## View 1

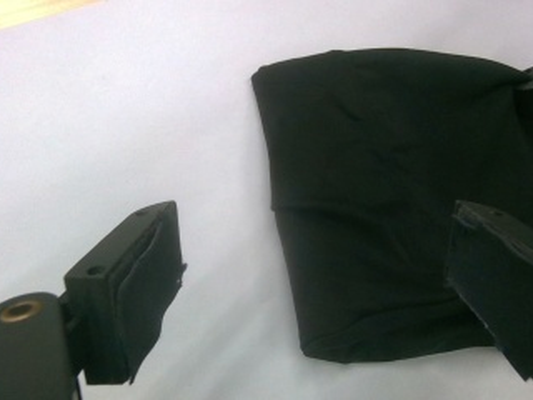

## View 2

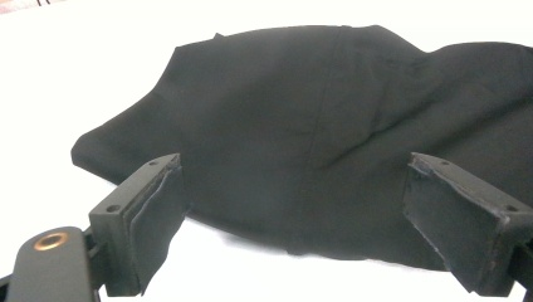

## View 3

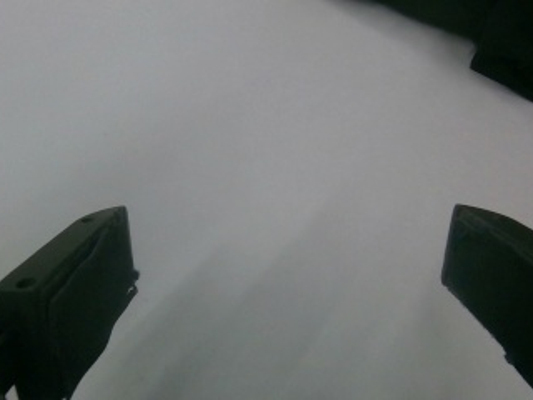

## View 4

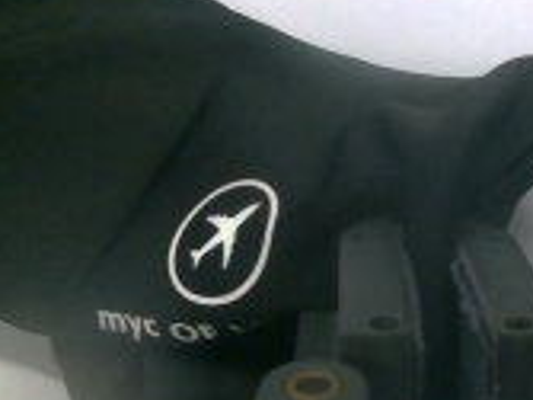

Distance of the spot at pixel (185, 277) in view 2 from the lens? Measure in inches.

5.5 in

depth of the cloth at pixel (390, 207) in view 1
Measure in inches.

7.6 in

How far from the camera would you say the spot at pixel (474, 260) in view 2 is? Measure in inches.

2.7 in

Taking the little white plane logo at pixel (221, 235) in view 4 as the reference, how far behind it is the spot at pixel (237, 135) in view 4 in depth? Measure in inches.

0.9 in

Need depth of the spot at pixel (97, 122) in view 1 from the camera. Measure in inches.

8.3 in

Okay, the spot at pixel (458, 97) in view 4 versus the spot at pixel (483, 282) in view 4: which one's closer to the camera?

the spot at pixel (483, 282) in view 4

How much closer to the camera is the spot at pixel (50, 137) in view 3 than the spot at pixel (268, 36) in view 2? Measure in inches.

2.9 in

